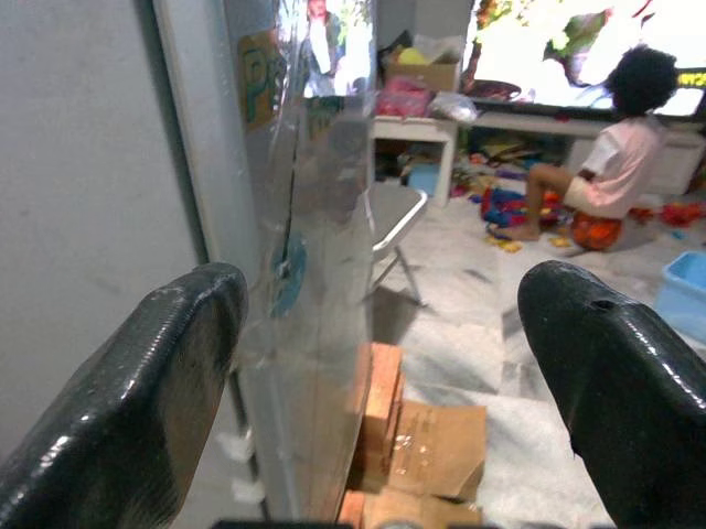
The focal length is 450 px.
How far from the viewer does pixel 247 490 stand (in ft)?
1.572

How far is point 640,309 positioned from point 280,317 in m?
0.322

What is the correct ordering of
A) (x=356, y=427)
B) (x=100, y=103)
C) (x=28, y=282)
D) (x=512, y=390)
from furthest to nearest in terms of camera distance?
1. (x=512, y=390)
2. (x=356, y=427)
3. (x=28, y=282)
4. (x=100, y=103)

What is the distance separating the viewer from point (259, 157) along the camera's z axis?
29.4 centimetres

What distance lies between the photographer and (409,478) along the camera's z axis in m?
0.985

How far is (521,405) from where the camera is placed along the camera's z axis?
1.167m

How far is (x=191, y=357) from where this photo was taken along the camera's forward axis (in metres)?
0.071

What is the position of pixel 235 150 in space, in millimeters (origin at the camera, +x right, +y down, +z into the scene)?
(-71, -68, 264)

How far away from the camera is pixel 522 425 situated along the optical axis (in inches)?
43.73

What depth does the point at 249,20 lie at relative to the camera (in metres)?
0.257

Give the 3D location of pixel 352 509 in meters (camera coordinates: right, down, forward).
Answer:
(-0.007, 0.407, 0.744)

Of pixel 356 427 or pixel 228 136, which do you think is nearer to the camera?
pixel 228 136

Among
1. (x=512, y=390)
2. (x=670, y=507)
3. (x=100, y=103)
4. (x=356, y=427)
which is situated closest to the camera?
(x=670, y=507)

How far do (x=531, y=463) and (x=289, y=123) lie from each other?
3.265ft

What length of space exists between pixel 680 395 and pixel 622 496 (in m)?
0.021

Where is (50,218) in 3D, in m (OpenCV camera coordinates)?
(-0.200, -0.030, 0.291)

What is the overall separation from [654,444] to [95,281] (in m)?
0.340

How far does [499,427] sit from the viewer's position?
43.57 inches

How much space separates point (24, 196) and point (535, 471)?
42.42 inches

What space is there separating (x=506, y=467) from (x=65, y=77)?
3.539 feet

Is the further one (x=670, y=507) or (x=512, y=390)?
(x=512, y=390)

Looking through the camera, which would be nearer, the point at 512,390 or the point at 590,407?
the point at 590,407

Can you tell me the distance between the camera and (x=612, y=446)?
2.84 inches
